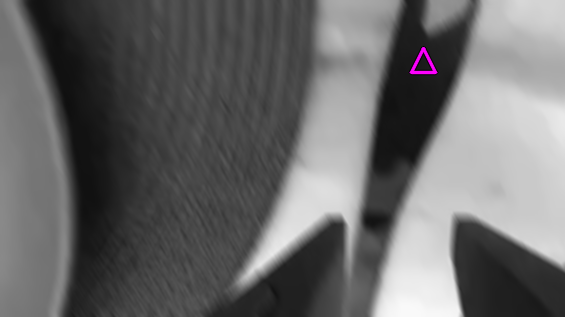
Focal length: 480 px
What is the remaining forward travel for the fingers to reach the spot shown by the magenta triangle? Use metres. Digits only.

0.038

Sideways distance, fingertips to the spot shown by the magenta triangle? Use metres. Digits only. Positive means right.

0.009

